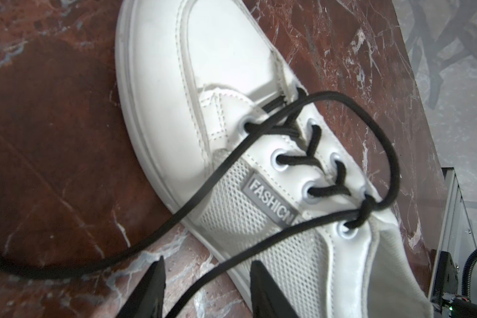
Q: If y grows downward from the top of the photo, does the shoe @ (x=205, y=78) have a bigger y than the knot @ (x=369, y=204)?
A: no
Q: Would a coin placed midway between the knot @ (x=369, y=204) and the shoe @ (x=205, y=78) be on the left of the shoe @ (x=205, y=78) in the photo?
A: no
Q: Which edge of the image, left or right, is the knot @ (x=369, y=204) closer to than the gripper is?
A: right
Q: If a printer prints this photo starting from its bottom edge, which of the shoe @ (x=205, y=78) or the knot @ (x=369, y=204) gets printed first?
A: the knot
